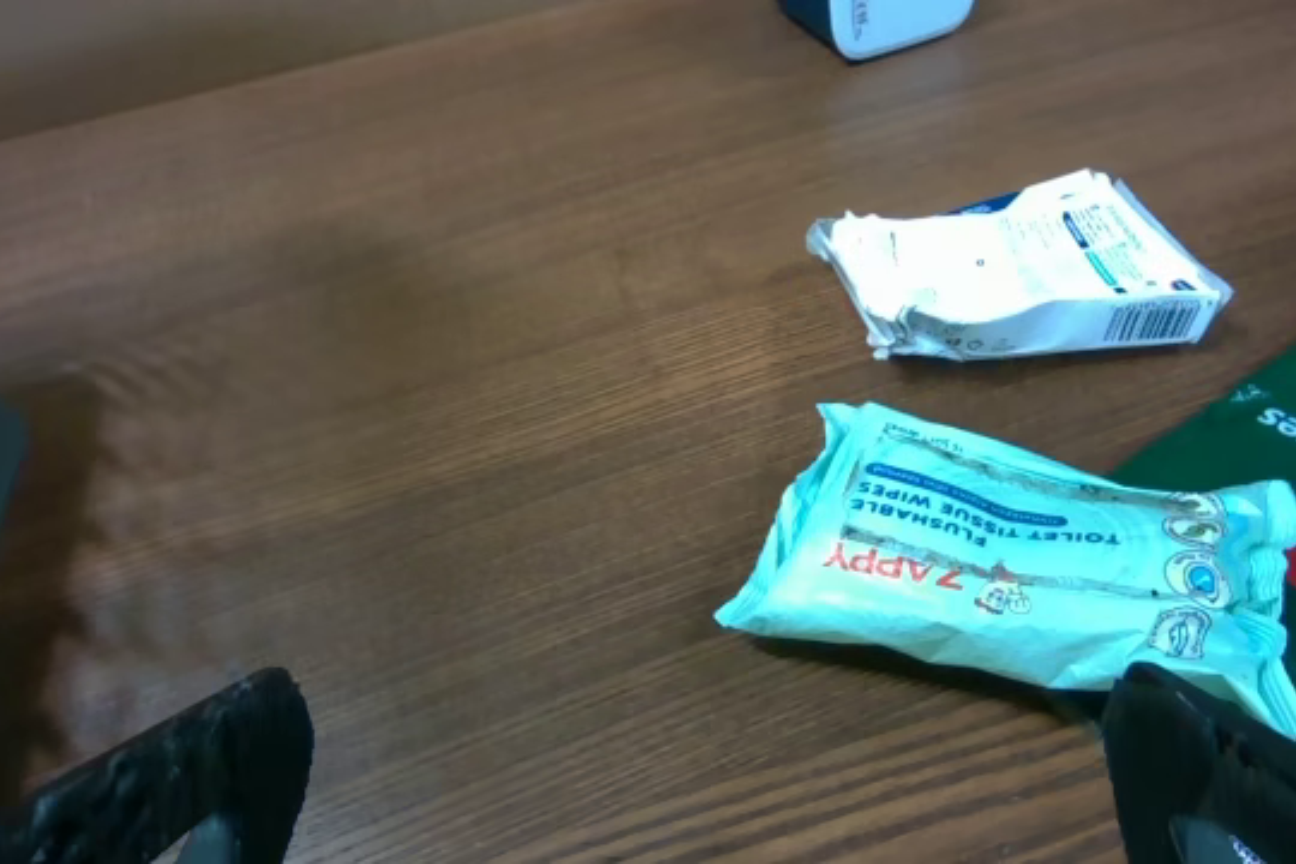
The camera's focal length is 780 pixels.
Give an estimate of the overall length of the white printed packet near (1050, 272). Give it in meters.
~0.118 meters
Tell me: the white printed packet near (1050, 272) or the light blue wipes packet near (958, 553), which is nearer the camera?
The light blue wipes packet
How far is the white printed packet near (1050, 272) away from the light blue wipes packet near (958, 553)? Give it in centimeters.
~13.0 centimeters
